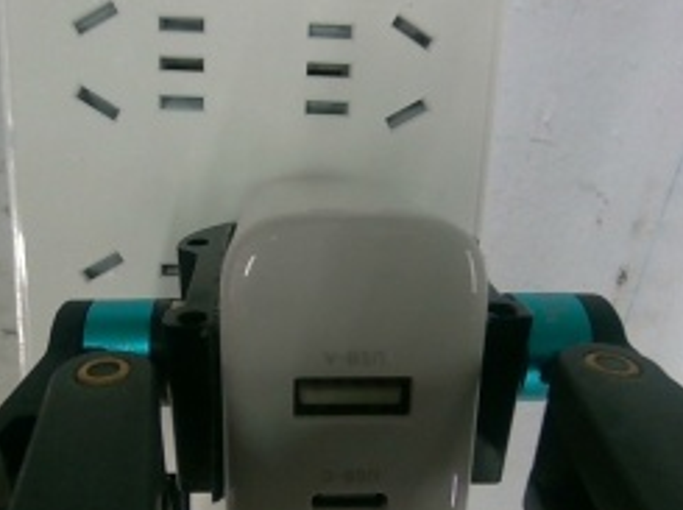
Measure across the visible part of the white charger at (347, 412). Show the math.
Actual size ≈ 3.4 cm
Edge pixels: (224, 412), (475, 412)
Size in pixels = 475 − 224 = 251 px
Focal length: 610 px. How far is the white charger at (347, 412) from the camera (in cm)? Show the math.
Depth = focal length × actual size ÷ size in pixels = 610 × 3.4 ÷ 251 = 8.3 cm
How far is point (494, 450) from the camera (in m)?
0.091
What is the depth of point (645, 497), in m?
0.055
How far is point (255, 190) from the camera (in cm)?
10.9
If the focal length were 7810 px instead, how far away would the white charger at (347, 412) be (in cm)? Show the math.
Depth = focal length × actual size ÷ size in pixels = 7810 × 3.4 ÷ 251 = 105.8 cm
